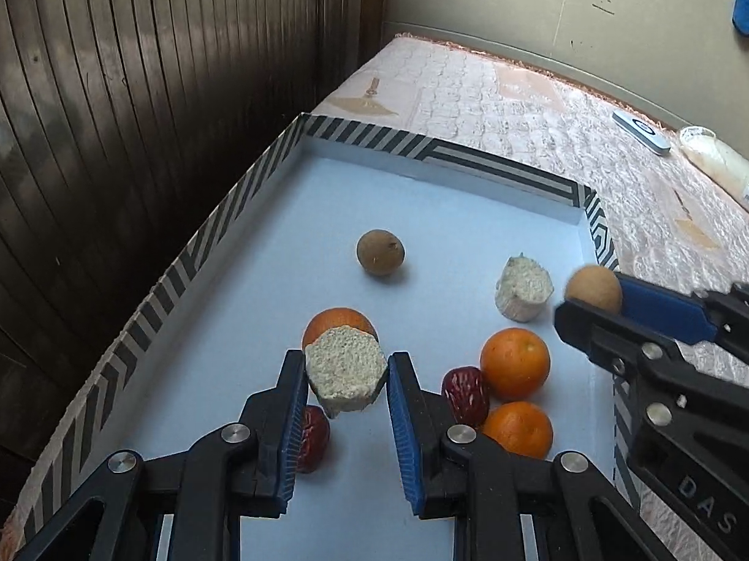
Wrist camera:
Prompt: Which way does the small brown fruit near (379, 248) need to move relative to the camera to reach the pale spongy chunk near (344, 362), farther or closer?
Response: Closer

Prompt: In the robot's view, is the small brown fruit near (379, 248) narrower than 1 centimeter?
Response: No

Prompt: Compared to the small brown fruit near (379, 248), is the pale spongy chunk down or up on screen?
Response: Down

